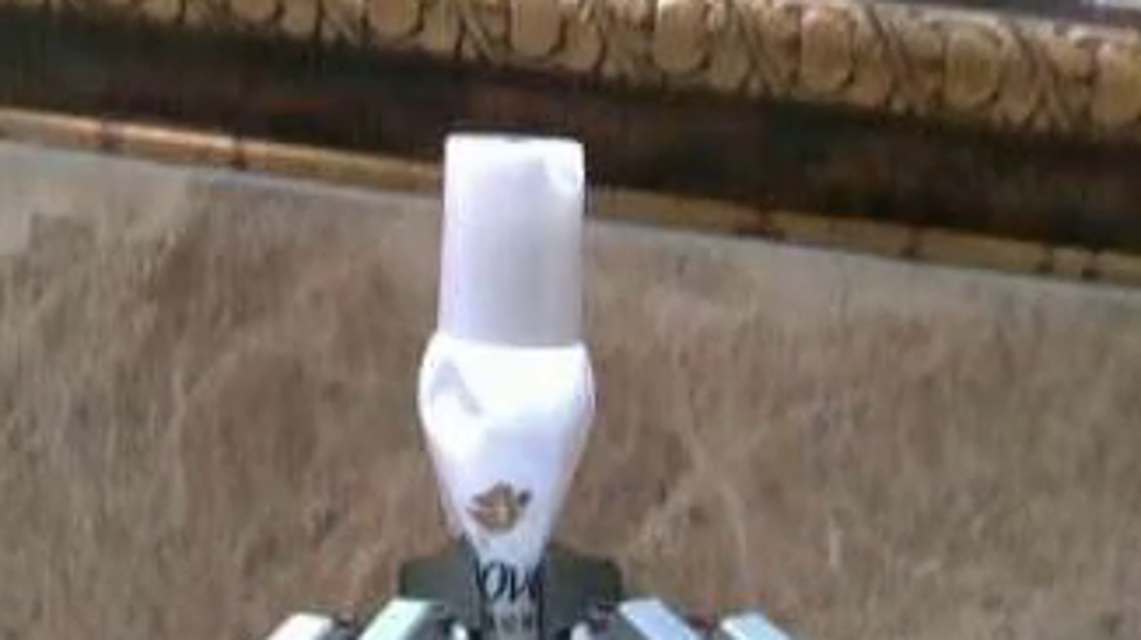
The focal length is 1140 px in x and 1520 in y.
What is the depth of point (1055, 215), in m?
0.321
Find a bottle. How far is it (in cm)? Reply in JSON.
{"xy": [502, 375], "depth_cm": 21.4}
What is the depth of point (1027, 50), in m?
0.303
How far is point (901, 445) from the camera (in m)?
0.329
